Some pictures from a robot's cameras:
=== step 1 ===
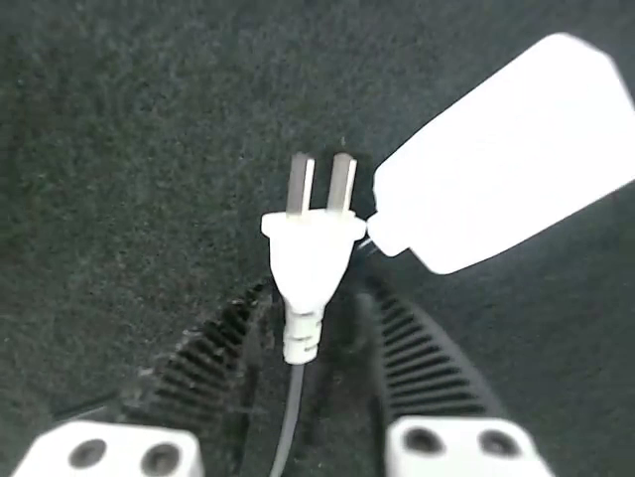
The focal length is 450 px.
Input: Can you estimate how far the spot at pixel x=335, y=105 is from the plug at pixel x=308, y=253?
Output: 35 mm
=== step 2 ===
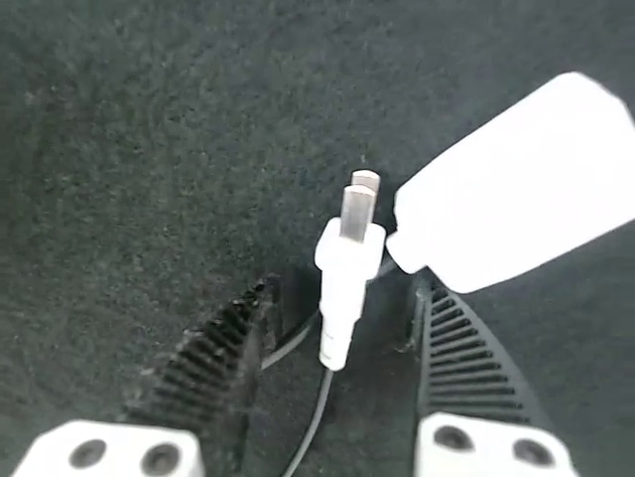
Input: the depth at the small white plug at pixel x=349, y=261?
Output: 100 mm or so.
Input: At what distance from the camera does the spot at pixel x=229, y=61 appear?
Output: Approximately 104 mm.
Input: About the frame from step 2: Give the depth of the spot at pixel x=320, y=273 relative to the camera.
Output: Roughly 128 mm from the viewpoint.
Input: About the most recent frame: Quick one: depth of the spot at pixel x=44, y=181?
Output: Maybe 118 mm.
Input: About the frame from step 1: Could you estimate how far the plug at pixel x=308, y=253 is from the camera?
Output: The camera is 103 mm from the plug at pixel x=308, y=253.
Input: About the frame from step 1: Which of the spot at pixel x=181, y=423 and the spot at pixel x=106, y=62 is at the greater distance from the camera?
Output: I think the spot at pixel x=106, y=62.
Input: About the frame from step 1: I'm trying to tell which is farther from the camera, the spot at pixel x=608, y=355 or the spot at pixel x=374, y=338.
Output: The spot at pixel x=608, y=355 is more distant.
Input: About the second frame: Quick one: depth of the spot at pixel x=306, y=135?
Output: It's 111 mm away.
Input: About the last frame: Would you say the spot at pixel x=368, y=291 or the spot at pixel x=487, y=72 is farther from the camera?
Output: My answer is the spot at pixel x=368, y=291.
